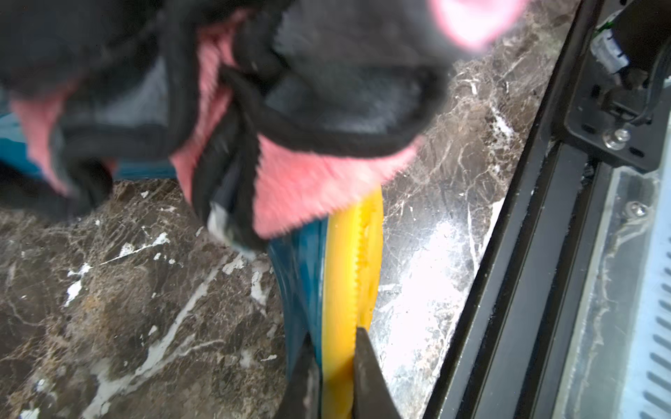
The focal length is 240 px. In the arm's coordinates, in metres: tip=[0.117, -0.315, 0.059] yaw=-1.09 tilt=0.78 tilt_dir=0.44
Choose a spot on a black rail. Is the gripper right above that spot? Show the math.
Black rail: pixel (508, 289)
Spot straight below the gripper: (332, 341)
Gap right in the image ~ 0.118 m
Gap up in the image ~ 0.019 m
Image right, in the arm's axes = (cos(yaw), sin(yaw)) = (cos(-1.09), sin(-1.09)) = (0.462, -0.887)
Image up, in the arm's axes = (-sin(yaw), cos(yaw)) = (0.887, 0.462)
Move = gap right * image right + gap up * image up = 0.118 * (0.462, -0.887) + 0.019 * (0.887, 0.462) = (0.071, -0.096) m
Goal = tip + move = (0.117, -0.315) + (0.071, -0.096) = (0.188, -0.411) m
Length of the move = sqrt(0.071**2 + (-0.096)**2) = 0.119 m
Lined up (within 0.02 m)? 0.119 >= 0.02, so no
